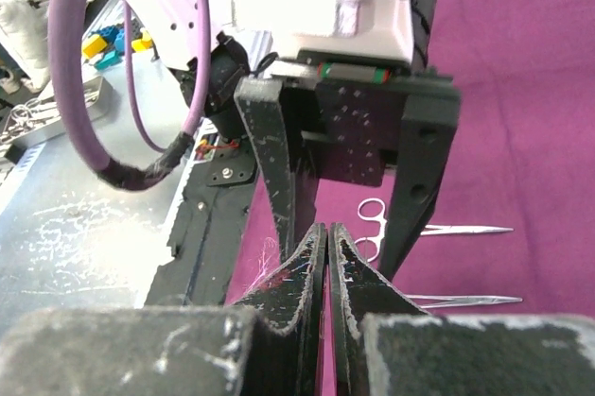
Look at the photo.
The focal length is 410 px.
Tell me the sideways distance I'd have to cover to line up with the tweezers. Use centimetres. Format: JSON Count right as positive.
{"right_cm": 10.0}

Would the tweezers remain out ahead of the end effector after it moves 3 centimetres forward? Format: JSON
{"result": true}

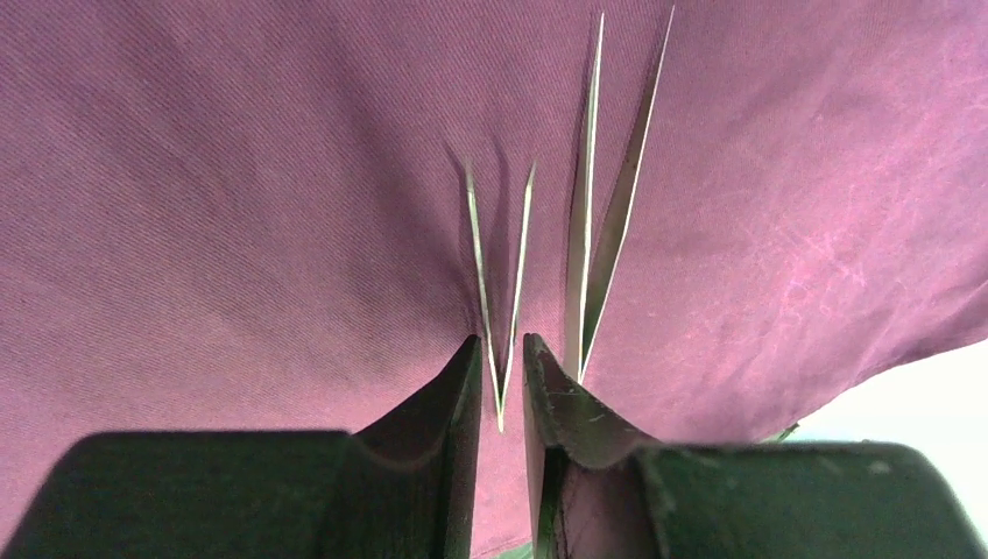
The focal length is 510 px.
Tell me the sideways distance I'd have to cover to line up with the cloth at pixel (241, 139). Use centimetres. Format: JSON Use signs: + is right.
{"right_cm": -4.6}

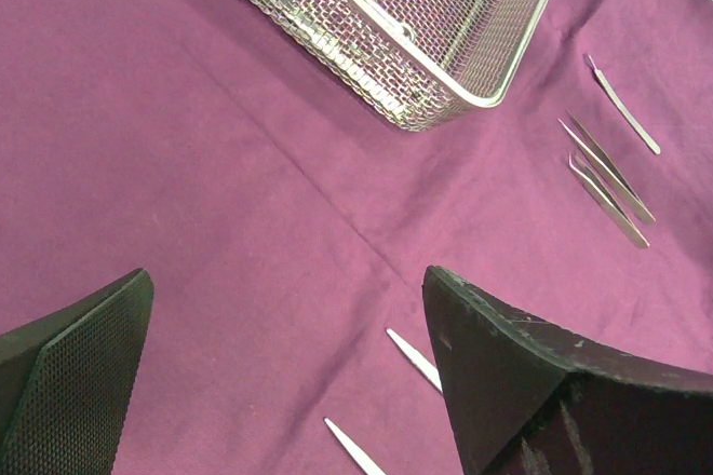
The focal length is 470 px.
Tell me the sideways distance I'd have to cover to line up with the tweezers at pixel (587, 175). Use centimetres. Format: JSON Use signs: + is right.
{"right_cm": 26.3}

